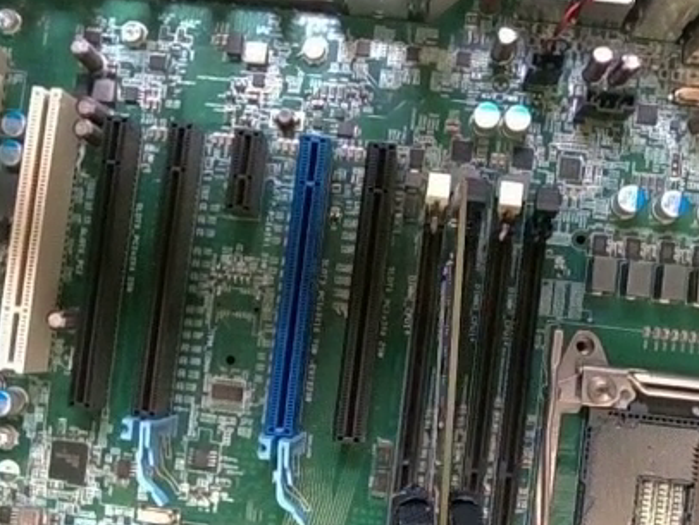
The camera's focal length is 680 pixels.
> What's the 3D distance the spot at pixel column 606, row 162 to the open processor socket at column 665, row 484? Answer in mm. Roughly is fine. Digits only.
99
> Taking 300 millimetres as the threshold, is the open processor socket at column 665, row 484 beyond it from the camera? Yes or no?
No
> What distance is the spot at pixel column 606, row 162 from the camera at? Answer in mm. Roughly is fine. Digits only.
208
> The spot at pixel column 16, row 100 — depth? Answer in mm. Roughly is fine. Digits only.
227
> How far is it from the spot at pixel column 16, row 100 over to the spot at pixel column 61, row 429? Answer in mm. Roughly is fine. Digits only.
106
> What's the z-distance of the spot at pixel column 0, row 260 from the camera? Answer in mm. Roughly is fine. Digits only.
220
